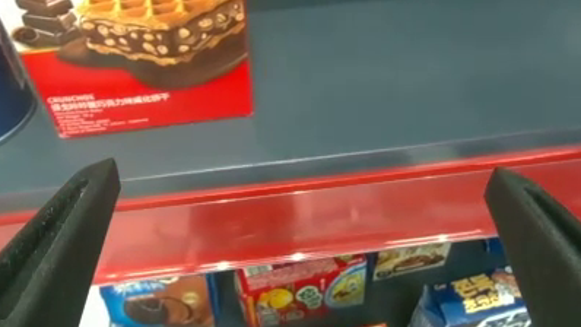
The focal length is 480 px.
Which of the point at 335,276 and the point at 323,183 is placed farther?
the point at 335,276

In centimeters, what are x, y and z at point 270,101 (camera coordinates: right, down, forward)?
(-1.0, -2.9, 23.1)

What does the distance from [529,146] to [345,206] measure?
0.087 metres

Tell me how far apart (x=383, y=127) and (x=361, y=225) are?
0.147 ft

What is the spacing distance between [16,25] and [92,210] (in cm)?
10.8

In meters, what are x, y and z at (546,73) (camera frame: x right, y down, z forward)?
(0.128, -0.044, 0.250)

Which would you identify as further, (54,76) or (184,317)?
(184,317)

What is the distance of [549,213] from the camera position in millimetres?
108

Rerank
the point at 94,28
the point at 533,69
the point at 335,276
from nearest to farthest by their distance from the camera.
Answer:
the point at 94,28 < the point at 533,69 < the point at 335,276

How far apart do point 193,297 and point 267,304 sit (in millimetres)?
79

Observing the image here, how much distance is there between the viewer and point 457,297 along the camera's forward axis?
0.403 meters

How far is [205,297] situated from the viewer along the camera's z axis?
491mm

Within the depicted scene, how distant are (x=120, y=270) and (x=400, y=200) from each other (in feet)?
0.409

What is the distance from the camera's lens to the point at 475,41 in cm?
27.2

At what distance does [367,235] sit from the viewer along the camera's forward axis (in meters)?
0.211

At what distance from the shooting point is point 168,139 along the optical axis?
21.1 centimetres

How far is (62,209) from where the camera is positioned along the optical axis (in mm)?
101

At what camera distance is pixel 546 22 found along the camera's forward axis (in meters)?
0.287

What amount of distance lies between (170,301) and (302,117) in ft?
1.131

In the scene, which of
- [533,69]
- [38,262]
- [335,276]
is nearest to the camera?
[38,262]

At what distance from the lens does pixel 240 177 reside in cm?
19.9

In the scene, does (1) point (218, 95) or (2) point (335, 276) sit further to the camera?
(2) point (335, 276)

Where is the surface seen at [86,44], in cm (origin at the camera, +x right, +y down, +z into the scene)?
(-7.9, -4.6, 18.4)
